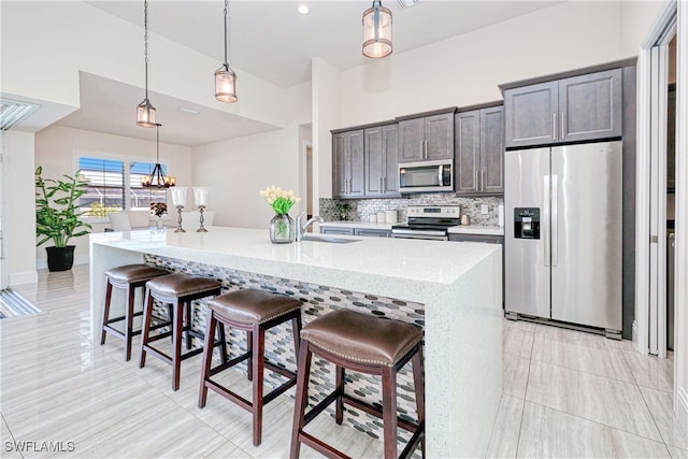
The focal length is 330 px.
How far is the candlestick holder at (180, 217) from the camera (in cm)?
280.0
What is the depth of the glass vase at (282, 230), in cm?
205.3
